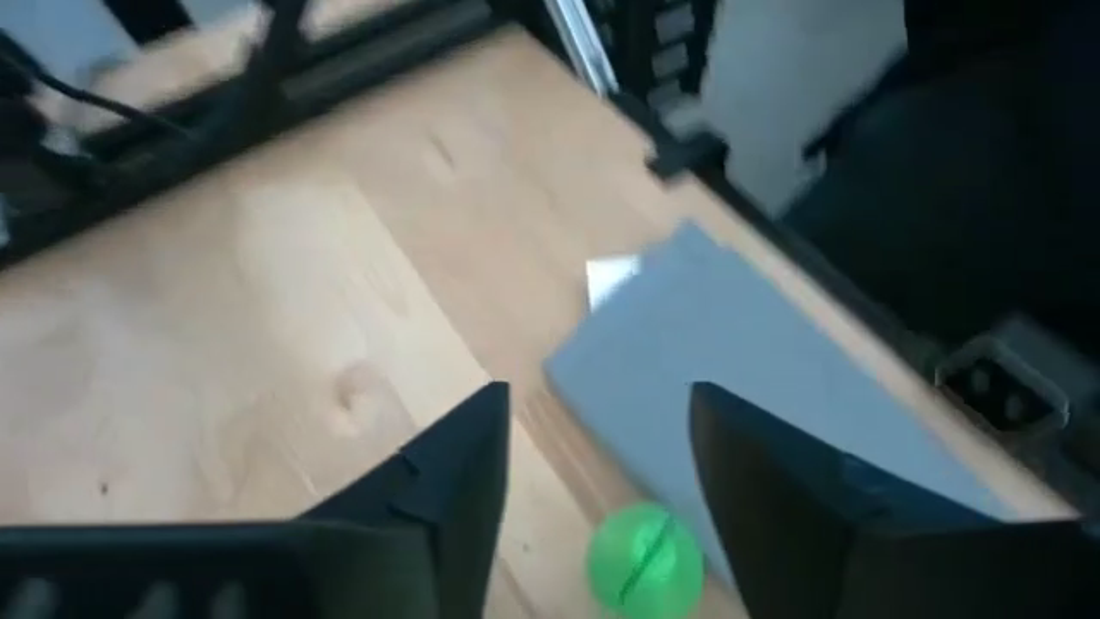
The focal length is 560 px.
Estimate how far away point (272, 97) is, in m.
0.401
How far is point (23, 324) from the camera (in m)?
0.342
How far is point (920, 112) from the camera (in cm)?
58.7
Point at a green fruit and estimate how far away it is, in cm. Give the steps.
Position in the image: (647, 573)
Opposite edges: (588, 561), (702, 561)
Span in the image = 702 - 588 = 114 px
Physical span ≈ 4.5 cm
Depth = focal length * physical span / span in the image = 560 * 4.5 / 114 = 22.1 cm
